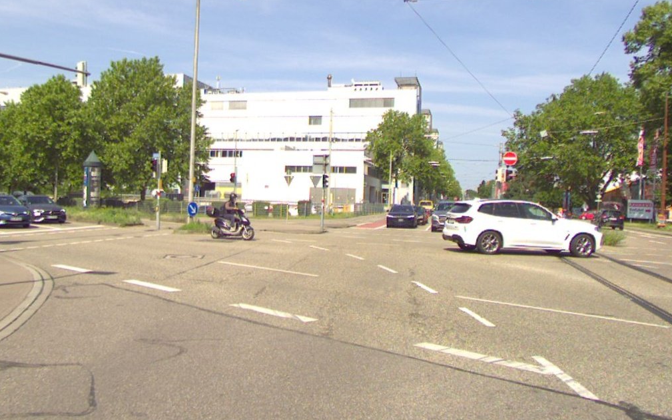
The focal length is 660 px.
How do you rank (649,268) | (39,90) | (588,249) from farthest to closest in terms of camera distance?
1. (39,90)
2. (588,249)
3. (649,268)

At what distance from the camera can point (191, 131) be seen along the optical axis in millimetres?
66038

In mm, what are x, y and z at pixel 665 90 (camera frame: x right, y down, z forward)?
(29924, -10748, 68052)

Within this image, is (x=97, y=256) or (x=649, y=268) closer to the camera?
(x=97, y=256)

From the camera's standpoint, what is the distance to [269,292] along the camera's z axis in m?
10.5

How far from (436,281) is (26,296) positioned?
7.42 m

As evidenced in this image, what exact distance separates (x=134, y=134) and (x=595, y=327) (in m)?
59.3

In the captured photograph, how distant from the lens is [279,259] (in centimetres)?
1589

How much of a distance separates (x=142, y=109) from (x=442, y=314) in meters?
61.2

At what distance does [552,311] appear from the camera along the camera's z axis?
989 cm

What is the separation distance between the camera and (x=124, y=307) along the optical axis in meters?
8.53

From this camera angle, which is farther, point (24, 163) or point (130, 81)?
point (24, 163)

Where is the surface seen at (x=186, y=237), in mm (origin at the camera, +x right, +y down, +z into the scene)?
(-5282, 957, 22793)

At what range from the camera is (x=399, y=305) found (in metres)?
9.74

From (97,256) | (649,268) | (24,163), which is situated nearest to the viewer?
(97,256)

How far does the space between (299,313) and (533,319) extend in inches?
119

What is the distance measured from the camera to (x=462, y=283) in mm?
12674

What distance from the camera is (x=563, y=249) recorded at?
23.2m

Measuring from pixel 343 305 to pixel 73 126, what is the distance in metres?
56.5

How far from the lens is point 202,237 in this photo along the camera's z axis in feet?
75.2

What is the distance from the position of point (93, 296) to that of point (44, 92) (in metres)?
58.3

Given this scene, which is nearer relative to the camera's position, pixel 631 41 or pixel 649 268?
pixel 649 268

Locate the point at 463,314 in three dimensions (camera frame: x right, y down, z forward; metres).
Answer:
(1.63, 1.34, 9.27)
